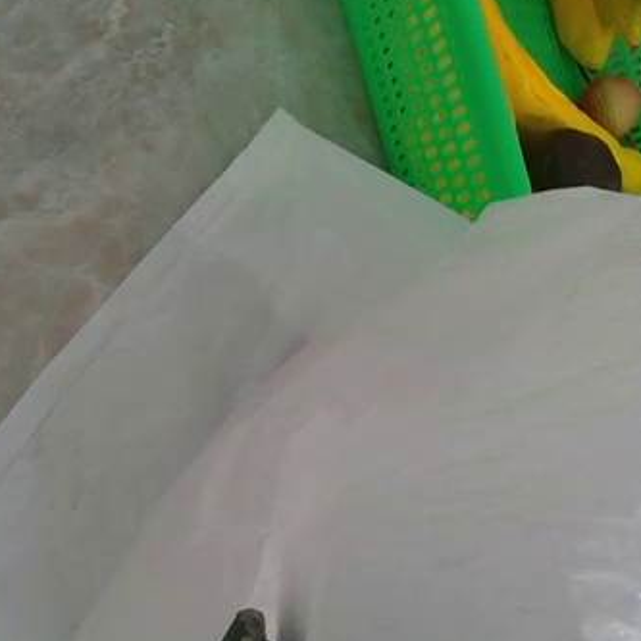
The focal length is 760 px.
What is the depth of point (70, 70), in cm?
30.1
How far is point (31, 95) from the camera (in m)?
0.291
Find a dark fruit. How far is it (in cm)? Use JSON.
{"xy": [572, 156], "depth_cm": 37.6}
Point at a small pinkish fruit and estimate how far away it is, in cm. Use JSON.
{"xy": [611, 102], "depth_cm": 44.0}
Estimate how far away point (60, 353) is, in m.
0.281
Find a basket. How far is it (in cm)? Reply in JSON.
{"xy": [430, 60], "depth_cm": 31.4}
